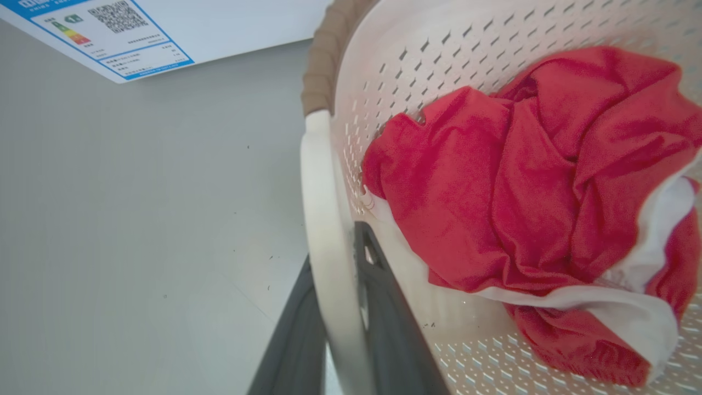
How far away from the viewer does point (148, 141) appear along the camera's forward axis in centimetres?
22.6

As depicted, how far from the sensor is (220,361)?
0.23 m

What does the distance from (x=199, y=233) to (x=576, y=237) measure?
0.909 ft

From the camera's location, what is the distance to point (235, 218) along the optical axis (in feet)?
0.75

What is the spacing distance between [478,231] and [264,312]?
0.18 meters

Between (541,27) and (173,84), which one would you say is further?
(173,84)

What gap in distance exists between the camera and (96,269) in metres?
0.22

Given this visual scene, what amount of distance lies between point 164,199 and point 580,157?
31.1 cm

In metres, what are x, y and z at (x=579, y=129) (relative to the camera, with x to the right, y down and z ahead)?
(0.145, -0.050, 0.164)

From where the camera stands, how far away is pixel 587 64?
0.533 ft

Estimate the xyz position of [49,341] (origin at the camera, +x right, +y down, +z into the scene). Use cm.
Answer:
(-25.6, 11.4, 21.6)

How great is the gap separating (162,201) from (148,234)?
0.03 meters

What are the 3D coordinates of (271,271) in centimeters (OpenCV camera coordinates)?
(-6.6, 5.3, 22.9)

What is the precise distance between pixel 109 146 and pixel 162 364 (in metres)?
0.19

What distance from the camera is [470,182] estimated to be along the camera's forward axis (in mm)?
196

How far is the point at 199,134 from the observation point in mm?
231

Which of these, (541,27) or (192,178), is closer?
(541,27)

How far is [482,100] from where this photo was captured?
0.601 feet

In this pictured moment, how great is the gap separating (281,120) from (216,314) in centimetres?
17.4

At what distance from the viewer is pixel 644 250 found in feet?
0.45
